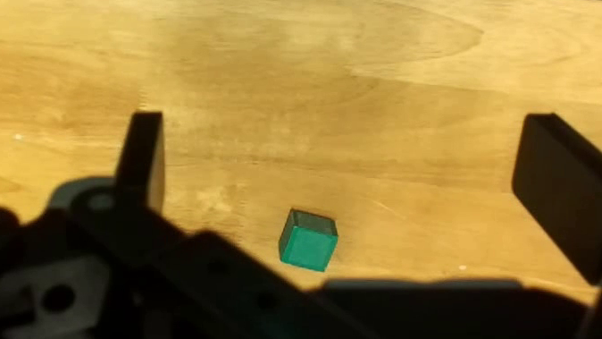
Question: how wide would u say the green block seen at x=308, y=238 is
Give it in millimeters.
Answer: Approx. 39 millimeters

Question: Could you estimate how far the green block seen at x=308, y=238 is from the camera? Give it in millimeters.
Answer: Approx. 477 millimeters

